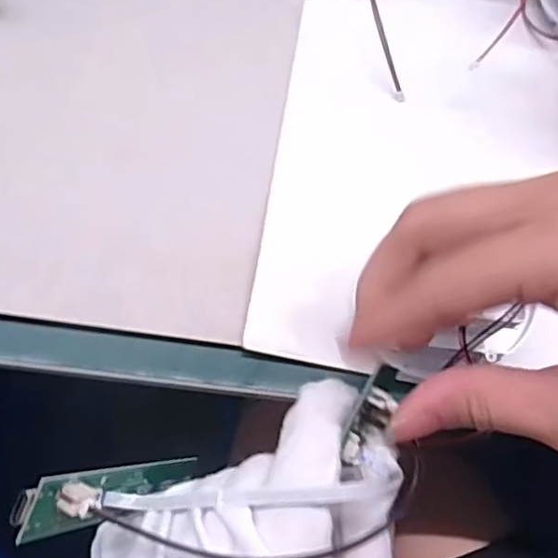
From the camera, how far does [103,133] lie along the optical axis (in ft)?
1.075

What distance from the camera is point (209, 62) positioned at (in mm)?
348

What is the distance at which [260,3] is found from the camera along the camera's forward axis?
358mm

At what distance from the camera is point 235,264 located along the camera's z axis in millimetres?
299

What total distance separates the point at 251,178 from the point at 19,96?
0.135m

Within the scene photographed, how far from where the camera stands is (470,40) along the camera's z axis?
35.3 cm

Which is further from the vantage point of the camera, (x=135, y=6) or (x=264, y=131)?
(x=135, y=6)

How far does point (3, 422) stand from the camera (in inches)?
17.30

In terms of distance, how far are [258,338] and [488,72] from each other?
0.196m

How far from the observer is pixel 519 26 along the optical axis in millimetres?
357

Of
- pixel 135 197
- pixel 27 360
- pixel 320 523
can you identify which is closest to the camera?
pixel 320 523

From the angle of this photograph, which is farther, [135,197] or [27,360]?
[135,197]

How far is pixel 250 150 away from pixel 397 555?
289mm

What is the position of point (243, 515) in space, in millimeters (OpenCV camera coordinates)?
(-10, 61, 159)

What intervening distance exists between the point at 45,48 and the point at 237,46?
10.7 centimetres

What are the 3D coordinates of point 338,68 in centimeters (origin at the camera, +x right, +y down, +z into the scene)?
(3.2, -11.4, 34.2)

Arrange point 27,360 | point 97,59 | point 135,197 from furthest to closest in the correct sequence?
point 97,59 → point 135,197 → point 27,360

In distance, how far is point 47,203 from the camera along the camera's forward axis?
0.303m

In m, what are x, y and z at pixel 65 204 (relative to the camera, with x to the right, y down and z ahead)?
(-0.108, -0.037, 0.305)

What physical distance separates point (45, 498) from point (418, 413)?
0.101 meters

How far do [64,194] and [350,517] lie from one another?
0.215m

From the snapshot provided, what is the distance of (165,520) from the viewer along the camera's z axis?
0.171m

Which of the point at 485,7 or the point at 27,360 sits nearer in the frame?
the point at 27,360
